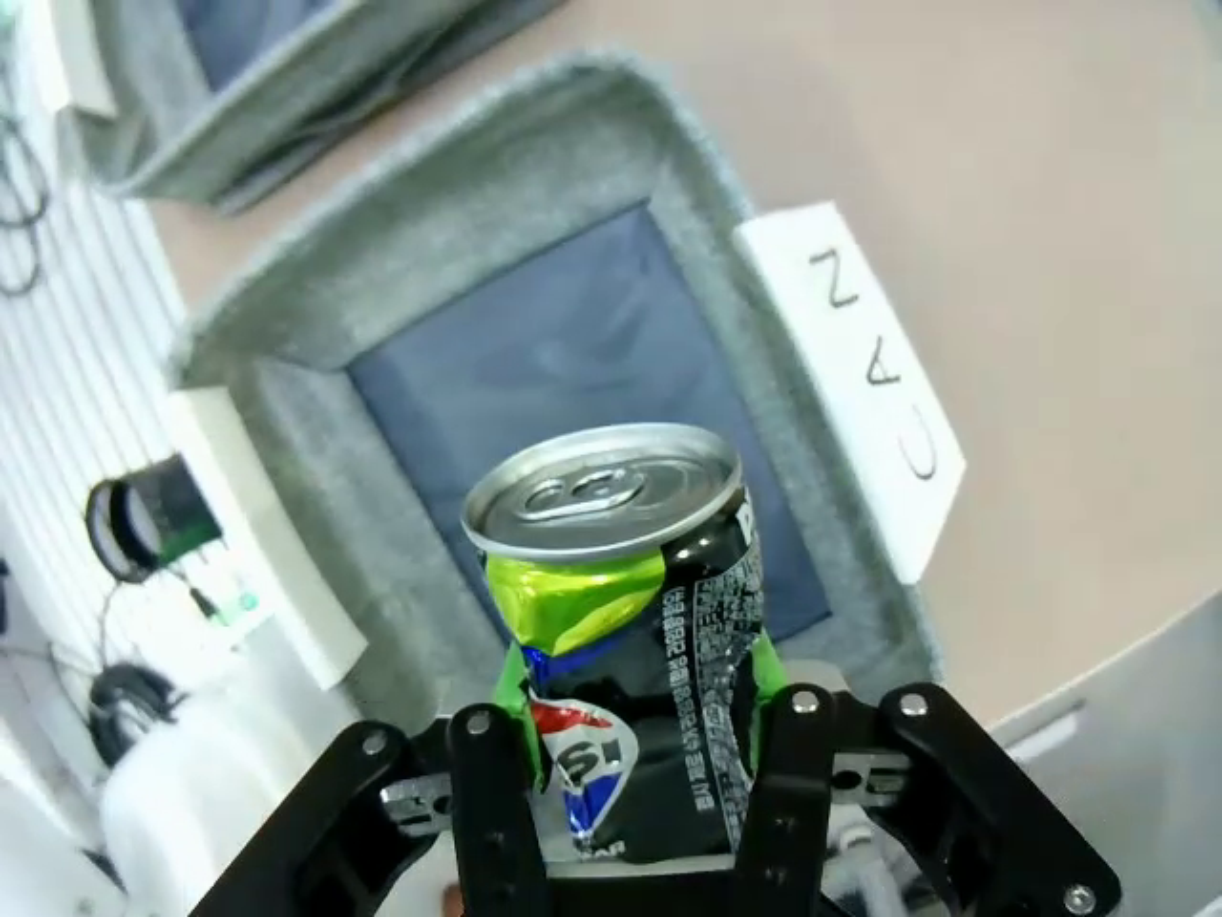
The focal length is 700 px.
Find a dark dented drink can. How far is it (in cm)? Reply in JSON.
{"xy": [613, 533], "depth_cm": 11.8}
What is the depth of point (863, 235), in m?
0.289
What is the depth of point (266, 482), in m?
0.270
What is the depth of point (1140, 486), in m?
0.303
